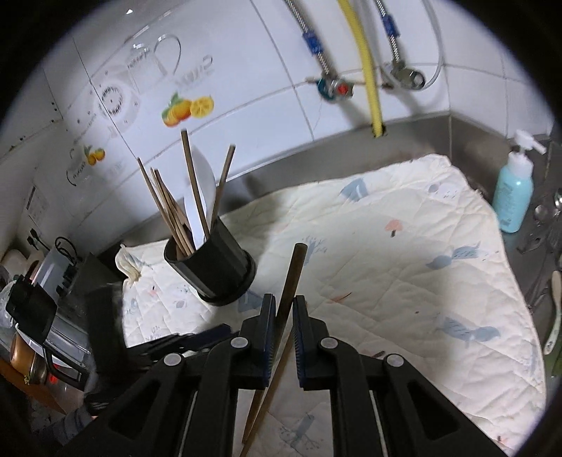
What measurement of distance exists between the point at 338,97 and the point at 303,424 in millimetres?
408

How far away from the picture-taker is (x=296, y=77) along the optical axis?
27.6cm

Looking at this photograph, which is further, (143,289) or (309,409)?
(143,289)

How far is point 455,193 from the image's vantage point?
26.8 centimetres

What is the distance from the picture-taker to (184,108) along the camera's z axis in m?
0.293

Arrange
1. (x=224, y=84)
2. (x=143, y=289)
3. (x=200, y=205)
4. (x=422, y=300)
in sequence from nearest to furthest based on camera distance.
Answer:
(x=422, y=300)
(x=200, y=205)
(x=224, y=84)
(x=143, y=289)

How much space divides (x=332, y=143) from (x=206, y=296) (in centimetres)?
33.4

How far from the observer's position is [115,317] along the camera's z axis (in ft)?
0.410

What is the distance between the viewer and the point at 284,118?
1.071ft

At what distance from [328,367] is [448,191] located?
1.185ft

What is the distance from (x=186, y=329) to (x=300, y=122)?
40.3cm

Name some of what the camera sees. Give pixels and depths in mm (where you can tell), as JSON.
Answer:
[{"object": "blue soap bottle", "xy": [511, 190]}, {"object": "yellow hose", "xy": [369, 67], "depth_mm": 241}]

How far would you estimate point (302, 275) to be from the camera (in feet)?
1.011

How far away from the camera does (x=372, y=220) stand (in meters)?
0.320

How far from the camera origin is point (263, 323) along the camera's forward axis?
0.296 feet

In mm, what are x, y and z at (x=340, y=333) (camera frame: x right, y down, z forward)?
(67, 105, 227)

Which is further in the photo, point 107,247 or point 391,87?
point 107,247

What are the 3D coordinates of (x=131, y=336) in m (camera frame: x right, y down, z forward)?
(-0.322, 0.202, 0.343)
